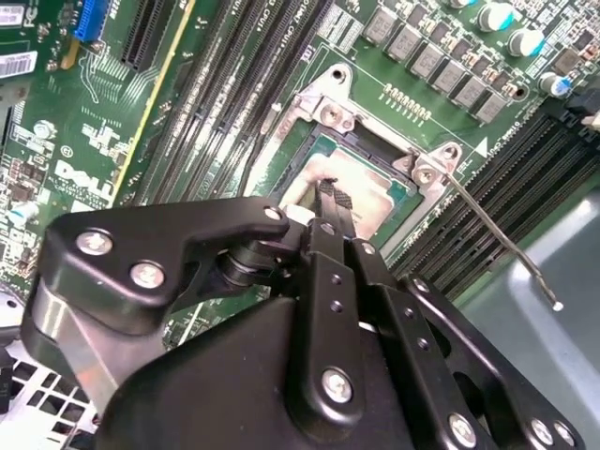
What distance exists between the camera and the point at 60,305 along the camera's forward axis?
0.221ft

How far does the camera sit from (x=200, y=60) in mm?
138

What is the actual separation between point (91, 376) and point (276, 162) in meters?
0.110

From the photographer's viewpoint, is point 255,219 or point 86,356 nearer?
point 86,356

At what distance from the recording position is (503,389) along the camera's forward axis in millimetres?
92

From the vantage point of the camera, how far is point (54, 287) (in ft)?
0.219

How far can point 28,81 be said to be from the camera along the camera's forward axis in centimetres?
12.0

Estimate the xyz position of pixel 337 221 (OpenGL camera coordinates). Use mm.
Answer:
(15, 0, -142)

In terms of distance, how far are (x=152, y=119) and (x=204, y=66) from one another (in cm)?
3.1

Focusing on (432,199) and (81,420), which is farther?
(81,420)

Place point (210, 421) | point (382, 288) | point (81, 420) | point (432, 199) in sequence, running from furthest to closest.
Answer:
1. point (81, 420)
2. point (432, 199)
3. point (382, 288)
4. point (210, 421)

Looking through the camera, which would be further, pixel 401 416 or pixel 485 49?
pixel 485 49

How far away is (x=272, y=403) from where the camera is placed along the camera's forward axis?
63 millimetres

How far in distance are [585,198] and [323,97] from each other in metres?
0.124

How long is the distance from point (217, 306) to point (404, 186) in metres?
0.115

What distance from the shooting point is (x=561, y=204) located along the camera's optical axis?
0.162 meters

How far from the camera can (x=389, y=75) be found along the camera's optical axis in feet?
0.456

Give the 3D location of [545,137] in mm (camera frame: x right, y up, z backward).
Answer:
(99, 34, -147)

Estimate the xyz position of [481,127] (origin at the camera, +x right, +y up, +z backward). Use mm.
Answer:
(73, 38, -147)

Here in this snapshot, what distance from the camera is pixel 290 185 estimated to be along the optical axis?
0.511ft

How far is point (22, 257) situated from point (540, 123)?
0.807ft

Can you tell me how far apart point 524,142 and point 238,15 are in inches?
4.69

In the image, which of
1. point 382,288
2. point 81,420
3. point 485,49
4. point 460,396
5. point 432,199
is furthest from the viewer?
point 81,420
